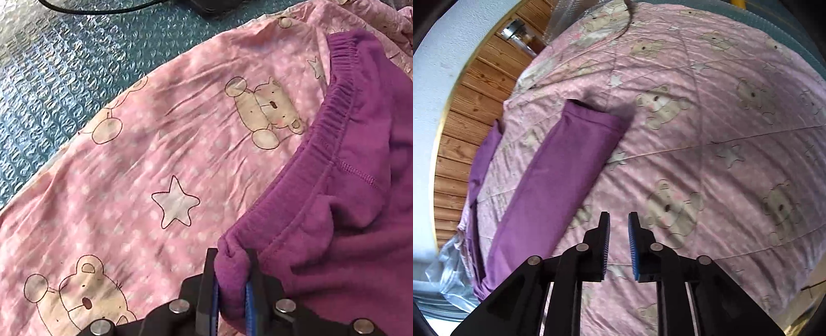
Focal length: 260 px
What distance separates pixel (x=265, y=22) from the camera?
It's roughly 7.8 inches from the lens.
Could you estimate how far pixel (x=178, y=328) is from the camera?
Looks like 2.7 inches.
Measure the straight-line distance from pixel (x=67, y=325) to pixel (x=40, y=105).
Roughly 5.3 inches in a straight line.
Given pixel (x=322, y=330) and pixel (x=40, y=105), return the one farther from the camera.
That would be pixel (x=40, y=105).
